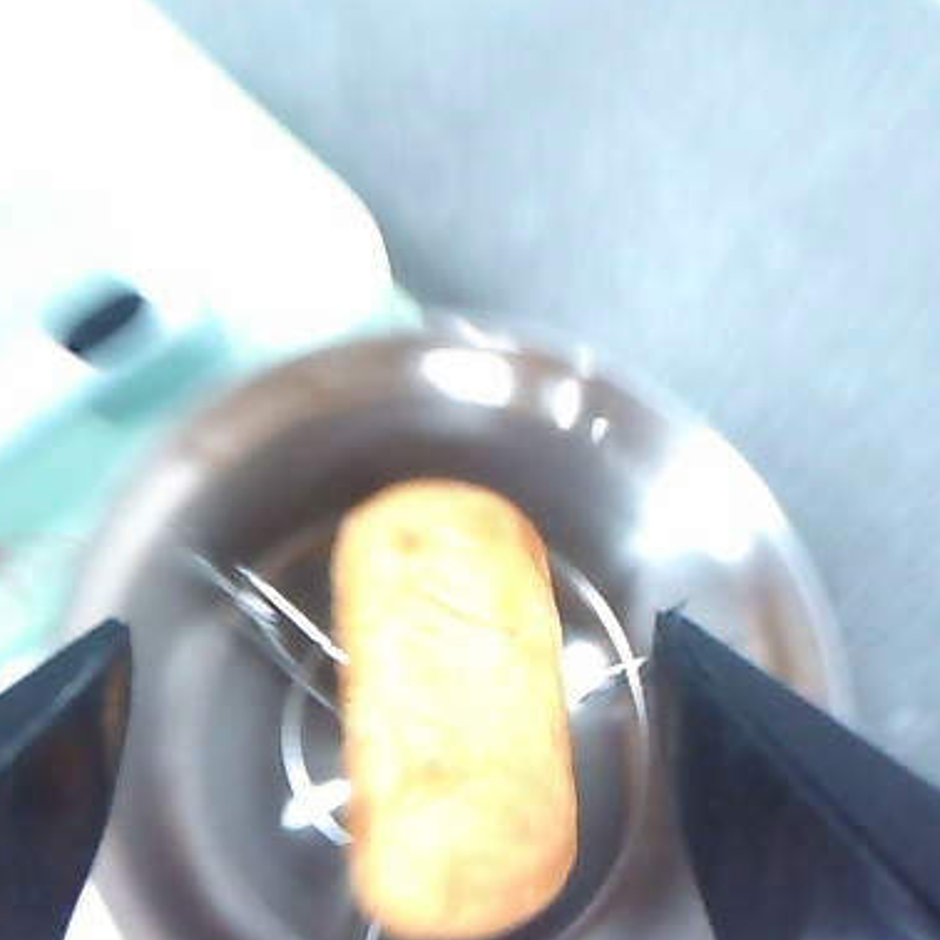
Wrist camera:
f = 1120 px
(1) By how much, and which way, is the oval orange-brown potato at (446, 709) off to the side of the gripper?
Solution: right by 1.0 cm
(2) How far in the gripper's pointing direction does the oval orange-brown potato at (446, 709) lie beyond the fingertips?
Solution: 8.0 cm
